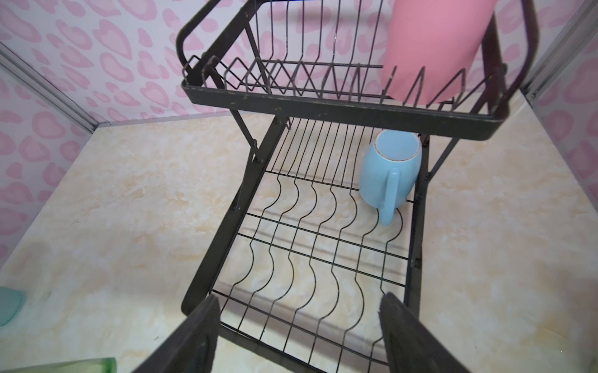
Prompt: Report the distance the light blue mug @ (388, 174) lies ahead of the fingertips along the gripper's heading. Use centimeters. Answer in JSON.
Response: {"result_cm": 18.9}

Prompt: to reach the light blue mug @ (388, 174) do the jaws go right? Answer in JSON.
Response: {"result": true}

